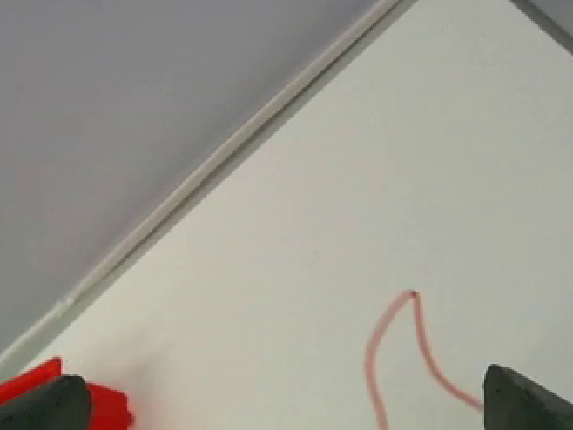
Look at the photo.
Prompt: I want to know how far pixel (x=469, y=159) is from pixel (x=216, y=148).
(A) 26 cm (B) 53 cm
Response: (A) 26 cm

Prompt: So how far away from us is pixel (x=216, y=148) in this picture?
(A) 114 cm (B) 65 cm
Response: (B) 65 cm

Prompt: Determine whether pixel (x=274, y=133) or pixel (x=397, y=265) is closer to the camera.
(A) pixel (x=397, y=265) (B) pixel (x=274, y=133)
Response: (A) pixel (x=397, y=265)

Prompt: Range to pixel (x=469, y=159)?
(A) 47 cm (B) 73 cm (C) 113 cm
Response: (A) 47 cm

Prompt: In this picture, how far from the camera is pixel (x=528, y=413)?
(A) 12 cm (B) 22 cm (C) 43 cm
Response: (A) 12 cm

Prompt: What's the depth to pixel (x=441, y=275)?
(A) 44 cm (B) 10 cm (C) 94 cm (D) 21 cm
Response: (A) 44 cm

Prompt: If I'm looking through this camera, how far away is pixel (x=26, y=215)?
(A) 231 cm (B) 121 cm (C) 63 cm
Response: (C) 63 cm

